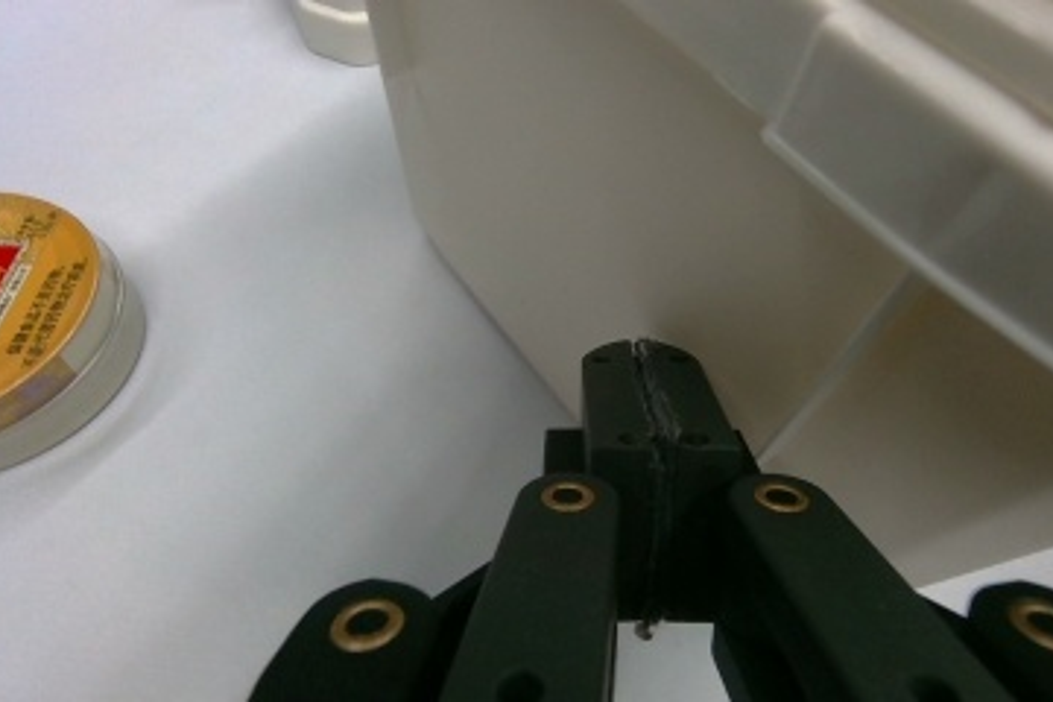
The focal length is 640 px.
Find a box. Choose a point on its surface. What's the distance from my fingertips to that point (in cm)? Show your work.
Where the fingertips would meet: pixel (636, 387), depth ≈ 11.2 cm
Box: pixel (16, 337), depth ≈ 14.2 cm
Forward = object depth - fingertip depth = 14.2 - 11.2 = 3.0 cm
Right of the fingertips ≈ -13.7 cm
Down from the fingertips ≈ -0.9 cm
Straight-line distance = √(forward² + right² + down²) = √(3.0² + (-13.7)² + (-0.9)²) = 14.1 cm
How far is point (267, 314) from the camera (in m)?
0.178
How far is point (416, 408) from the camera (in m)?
0.167
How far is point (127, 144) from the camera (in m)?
0.206
